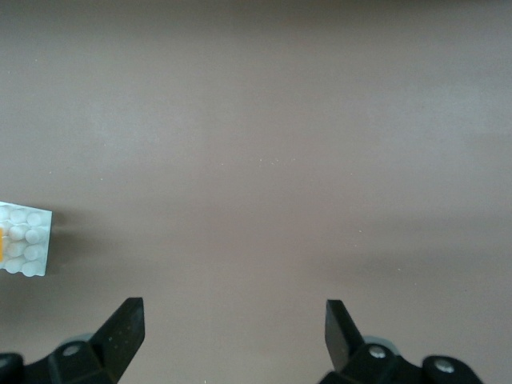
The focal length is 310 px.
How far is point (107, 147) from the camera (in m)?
0.560
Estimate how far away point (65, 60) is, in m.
0.548
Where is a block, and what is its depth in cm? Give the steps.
Location: (26, 226)
Opposite edges: (19, 271), (26, 206)
Span in the image = √((26 − 19)² + (271 − 206)²) = 65 px
True span ≈ 12.1 cm
Distance = focal length × true span / span in the image = 310 × 12.1 / 65 = 57.7 cm
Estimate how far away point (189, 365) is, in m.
0.595
